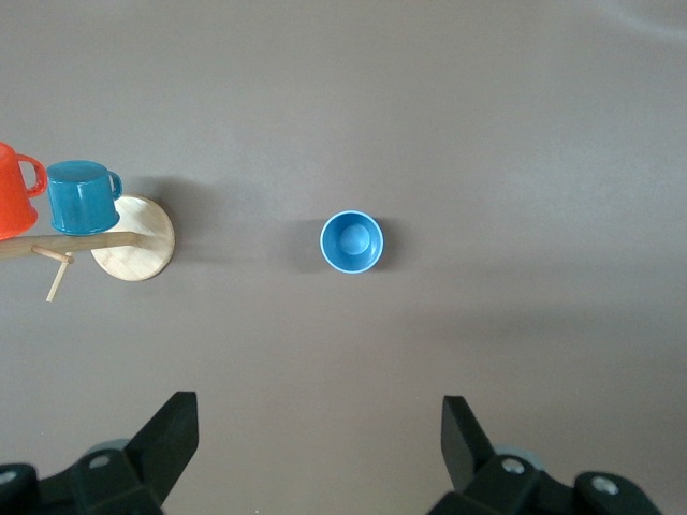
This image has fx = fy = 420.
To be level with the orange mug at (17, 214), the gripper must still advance 21 centimetres.
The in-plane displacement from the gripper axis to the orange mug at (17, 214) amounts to 28 centimetres left and 9 centimetres up.
